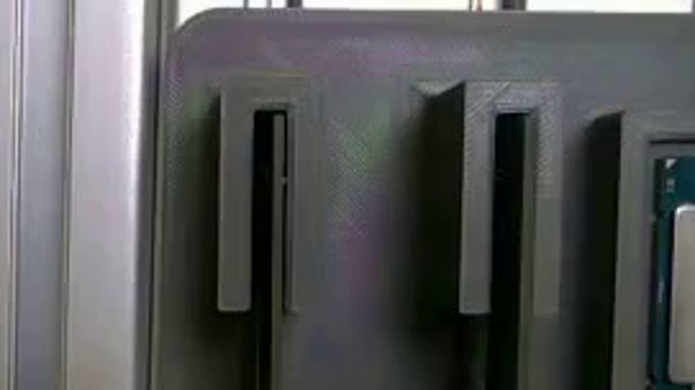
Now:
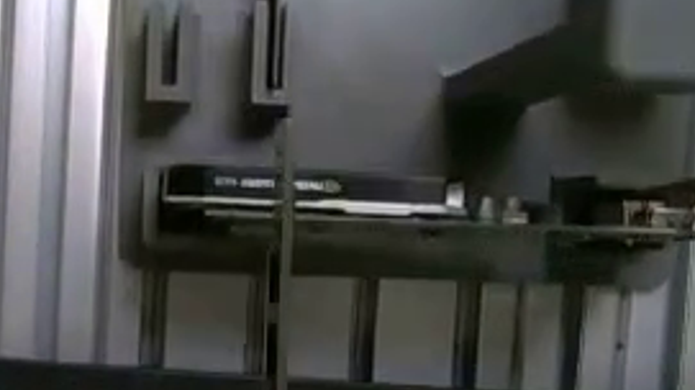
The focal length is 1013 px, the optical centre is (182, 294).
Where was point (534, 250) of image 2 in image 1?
out of view
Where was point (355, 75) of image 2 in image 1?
out of view
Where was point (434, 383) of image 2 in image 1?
out of view
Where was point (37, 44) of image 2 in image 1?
out of view
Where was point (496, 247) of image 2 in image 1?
out of view
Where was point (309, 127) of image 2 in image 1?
out of view
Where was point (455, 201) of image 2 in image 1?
out of view
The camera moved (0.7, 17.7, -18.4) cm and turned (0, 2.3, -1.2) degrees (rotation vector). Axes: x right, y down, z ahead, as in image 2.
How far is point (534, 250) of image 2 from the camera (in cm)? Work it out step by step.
Same point in image 1: out of view, so can't triangulate
Estimated depth ≈ 37.7 cm
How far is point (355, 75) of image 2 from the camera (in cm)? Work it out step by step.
Same point in image 1: out of view, so can't triangulate
Estimated depth ≈ 36.5 cm
